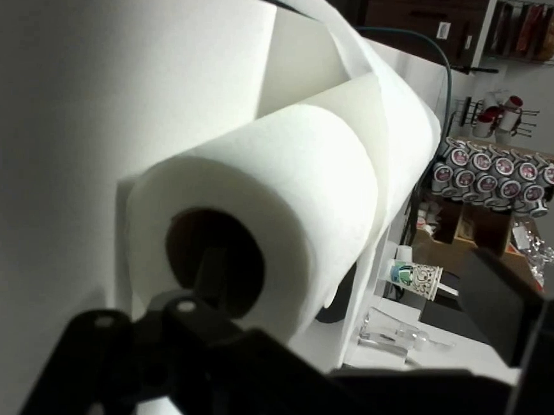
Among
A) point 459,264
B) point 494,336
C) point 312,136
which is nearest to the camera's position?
point 494,336

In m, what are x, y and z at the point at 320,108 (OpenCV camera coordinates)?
(0.022, -0.050, 0.238)

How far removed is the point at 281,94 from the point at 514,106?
2.54 meters

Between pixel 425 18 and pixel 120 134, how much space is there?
2.72 meters

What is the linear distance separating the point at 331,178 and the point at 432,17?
8.815ft

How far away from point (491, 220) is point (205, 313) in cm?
133.7

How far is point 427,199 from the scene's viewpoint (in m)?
1.37

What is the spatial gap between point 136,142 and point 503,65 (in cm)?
309.1

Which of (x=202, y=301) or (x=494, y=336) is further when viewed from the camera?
(x=494, y=336)

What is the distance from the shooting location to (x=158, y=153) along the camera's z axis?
0.20 metres

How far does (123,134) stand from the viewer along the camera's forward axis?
176 millimetres

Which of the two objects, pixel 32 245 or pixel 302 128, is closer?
pixel 32 245

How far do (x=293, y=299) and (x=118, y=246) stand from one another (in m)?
0.08

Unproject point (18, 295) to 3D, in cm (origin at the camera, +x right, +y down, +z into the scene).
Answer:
(-8.4, 2.9, 14.9)

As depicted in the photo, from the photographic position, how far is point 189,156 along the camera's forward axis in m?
0.16

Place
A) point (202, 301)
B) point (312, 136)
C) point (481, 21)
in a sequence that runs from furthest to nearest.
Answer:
1. point (481, 21)
2. point (312, 136)
3. point (202, 301)

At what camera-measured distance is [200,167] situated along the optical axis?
160 mm

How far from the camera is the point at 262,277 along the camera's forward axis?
0.540 ft

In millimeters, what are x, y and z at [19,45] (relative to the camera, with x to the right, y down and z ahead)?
(-72, -45, 128)

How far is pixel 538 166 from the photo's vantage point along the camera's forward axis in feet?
3.93

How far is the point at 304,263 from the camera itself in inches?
6.09

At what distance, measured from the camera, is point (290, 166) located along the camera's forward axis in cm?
16.9

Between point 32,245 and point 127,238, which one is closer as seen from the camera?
point 32,245
